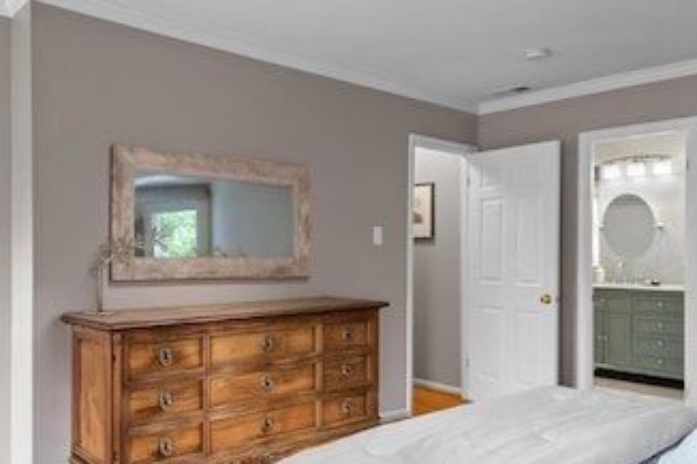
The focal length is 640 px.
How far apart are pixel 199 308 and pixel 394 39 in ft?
6.28

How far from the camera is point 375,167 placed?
4.51m

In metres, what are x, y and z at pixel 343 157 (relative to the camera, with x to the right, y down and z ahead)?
(-0.06, -0.49, 4.28)

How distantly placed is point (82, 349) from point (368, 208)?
7.49 feet

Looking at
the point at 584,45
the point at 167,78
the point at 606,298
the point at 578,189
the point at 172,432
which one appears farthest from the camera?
the point at 606,298

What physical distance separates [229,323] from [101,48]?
1488mm

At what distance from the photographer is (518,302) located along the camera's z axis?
5007 mm

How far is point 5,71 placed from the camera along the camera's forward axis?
288 centimetres

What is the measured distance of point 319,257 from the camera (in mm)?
4066

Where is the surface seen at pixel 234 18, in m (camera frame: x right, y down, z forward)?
(-0.61, -1.11, 3.33)

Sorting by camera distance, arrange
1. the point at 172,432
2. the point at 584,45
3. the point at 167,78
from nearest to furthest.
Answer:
the point at 172,432 → the point at 167,78 → the point at 584,45

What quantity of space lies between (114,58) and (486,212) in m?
3.22

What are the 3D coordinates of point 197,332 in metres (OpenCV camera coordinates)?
(-0.68, 0.45, 2.75)

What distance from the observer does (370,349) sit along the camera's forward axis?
3.57m

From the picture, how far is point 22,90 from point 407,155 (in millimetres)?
2756

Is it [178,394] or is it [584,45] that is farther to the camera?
[584,45]

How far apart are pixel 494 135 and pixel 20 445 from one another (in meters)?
4.17

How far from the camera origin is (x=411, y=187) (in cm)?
479

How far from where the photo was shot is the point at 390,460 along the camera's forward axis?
5.43ft

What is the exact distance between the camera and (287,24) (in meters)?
3.46

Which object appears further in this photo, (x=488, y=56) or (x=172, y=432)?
(x=488, y=56)

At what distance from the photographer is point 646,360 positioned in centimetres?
612

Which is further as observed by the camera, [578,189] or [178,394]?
[578,189]
